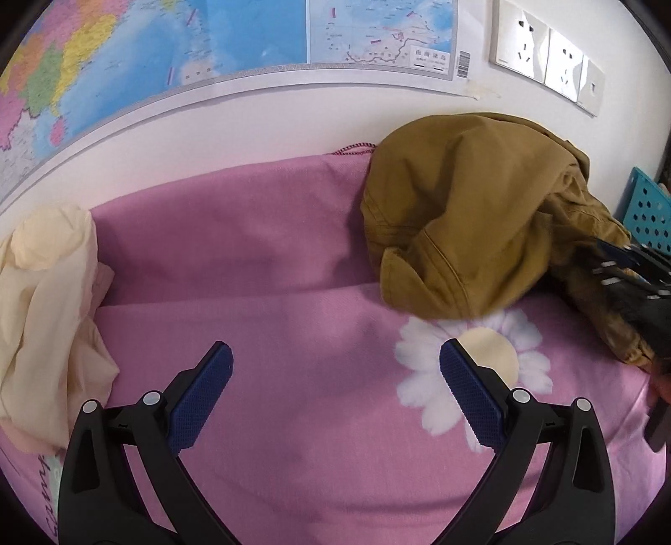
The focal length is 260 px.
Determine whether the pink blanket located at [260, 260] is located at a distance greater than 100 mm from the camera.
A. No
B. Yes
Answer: B
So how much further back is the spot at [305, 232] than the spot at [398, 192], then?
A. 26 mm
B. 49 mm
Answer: B
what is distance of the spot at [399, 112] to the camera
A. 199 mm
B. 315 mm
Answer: A
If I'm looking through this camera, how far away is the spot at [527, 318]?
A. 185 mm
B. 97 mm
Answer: A
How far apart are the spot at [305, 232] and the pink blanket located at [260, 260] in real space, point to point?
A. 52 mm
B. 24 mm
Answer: A
